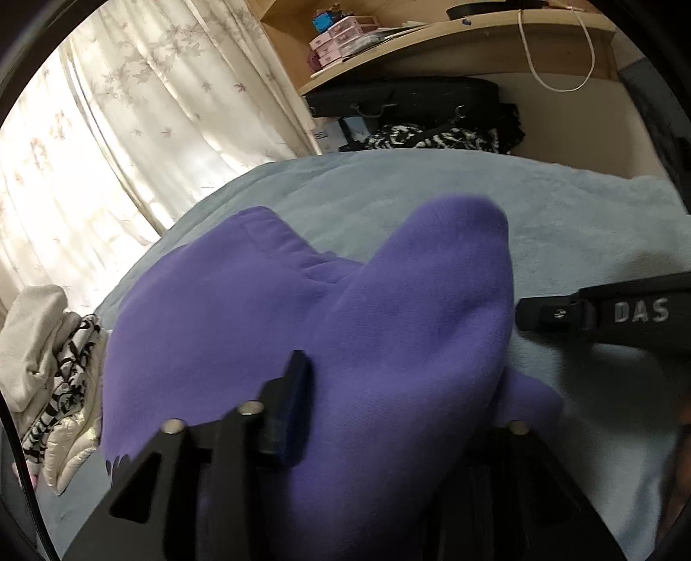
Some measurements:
Is there a purple garment in this image? -> Yes.
